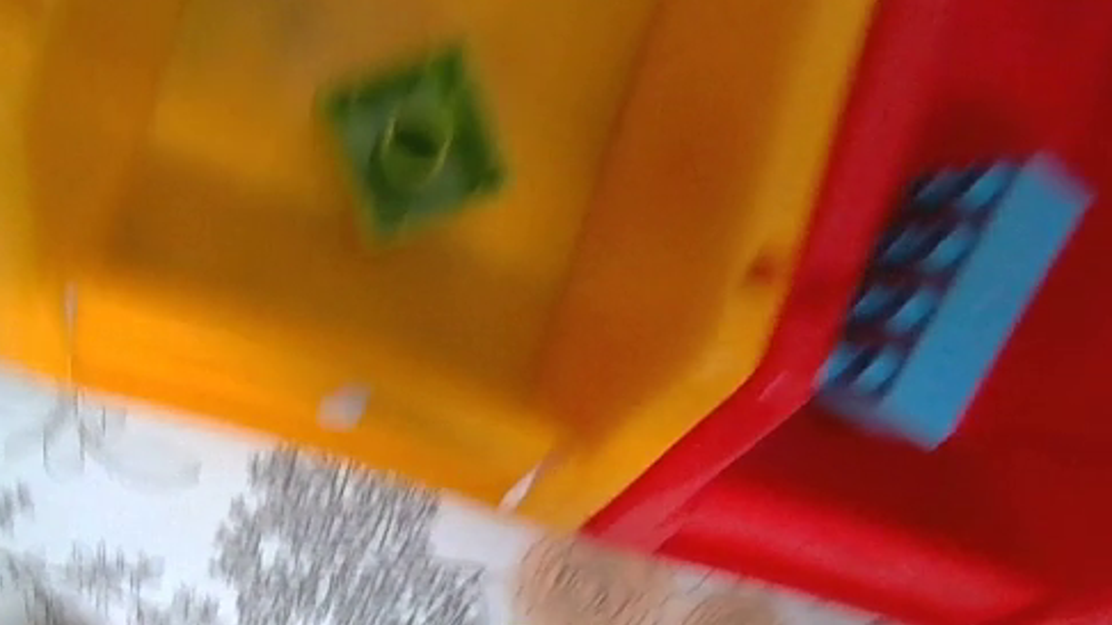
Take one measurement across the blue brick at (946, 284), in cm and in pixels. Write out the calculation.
Real size ≈ 6.8 cm
Endpoints: (863, 424), (1025, 155)
Size in the image = √((1025 − 863)² + (424 − 155)²) = 314 px
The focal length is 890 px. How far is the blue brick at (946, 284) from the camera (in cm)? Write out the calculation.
Depth = focal length × real size ÷ size in the image = 890 × 6.8 ÷ 314 = 19.3 cm
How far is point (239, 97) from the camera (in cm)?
19.0
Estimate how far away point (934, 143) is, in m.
0.22
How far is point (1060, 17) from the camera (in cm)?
22.2
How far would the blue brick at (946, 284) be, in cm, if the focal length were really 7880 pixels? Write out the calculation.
Depth = focal length × real size ÷ size in the image = 7880 × 6.8 ÷ 314 = 170.6 cm
